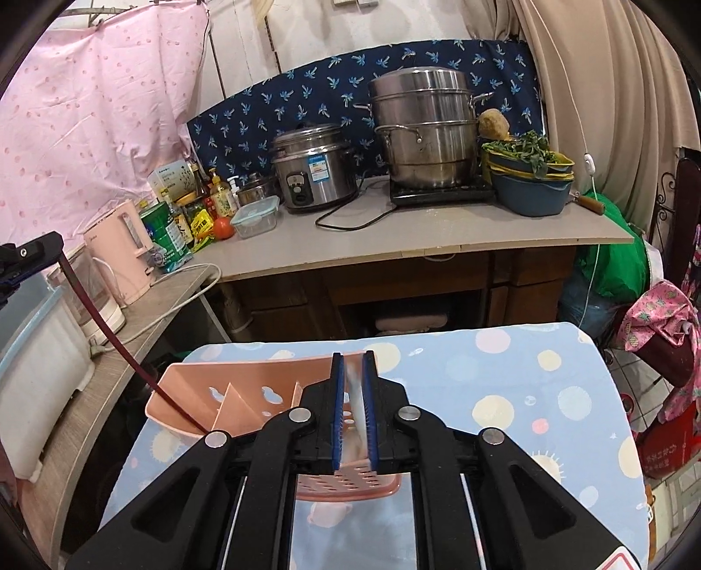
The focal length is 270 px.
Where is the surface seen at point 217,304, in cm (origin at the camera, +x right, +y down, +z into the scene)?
(-38.1, 2.9, 70.4)

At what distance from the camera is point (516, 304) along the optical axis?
2.232 feet

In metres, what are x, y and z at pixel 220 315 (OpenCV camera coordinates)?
(-0.383, 0.062, 0.722)

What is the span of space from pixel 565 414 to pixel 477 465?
25.7 cm

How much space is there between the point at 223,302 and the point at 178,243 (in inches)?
9.67

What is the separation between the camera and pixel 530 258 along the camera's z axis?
58.3 cm

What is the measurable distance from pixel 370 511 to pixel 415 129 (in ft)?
2.28

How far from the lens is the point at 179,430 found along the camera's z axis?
14.0 cm

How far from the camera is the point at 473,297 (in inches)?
31.18

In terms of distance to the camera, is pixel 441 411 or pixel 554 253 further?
pixel 554 253

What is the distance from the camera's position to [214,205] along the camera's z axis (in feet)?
2.91

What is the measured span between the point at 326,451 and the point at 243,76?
1328mm

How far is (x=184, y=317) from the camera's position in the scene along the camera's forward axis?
0.60m

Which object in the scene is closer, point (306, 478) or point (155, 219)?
point (306, 478)

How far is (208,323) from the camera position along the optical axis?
25.86 inches

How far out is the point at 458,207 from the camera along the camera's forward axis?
630mm

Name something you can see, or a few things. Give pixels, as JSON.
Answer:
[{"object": "steep dark-red chopstick", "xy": [110, 333]}, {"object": "white spoon", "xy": [355, 411]}]

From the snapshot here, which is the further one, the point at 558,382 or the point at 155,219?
the point at 155,219
